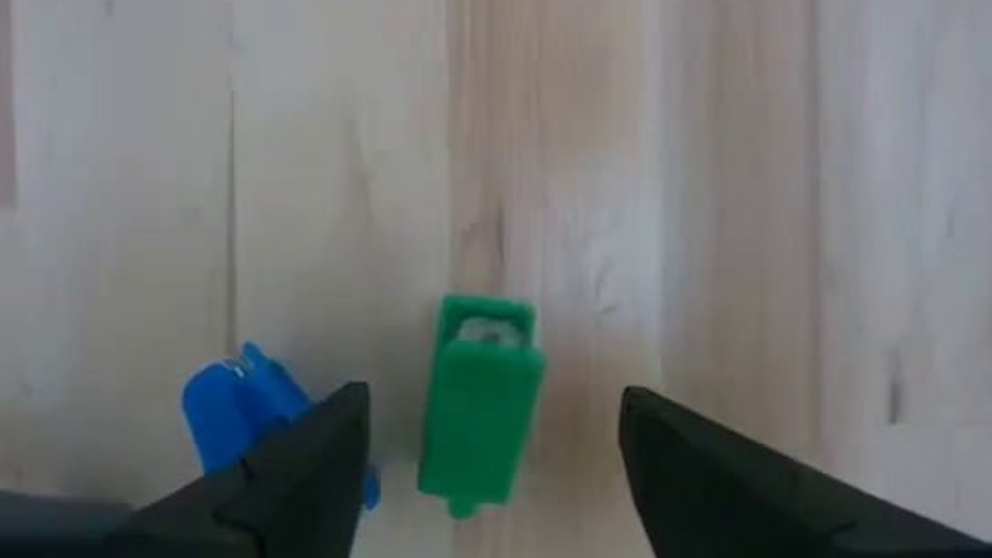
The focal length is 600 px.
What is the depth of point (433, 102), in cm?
12.1
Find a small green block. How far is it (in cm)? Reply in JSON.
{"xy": [486, 360], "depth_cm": 9.6}
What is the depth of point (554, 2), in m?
0.12
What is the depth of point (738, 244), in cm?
12.4
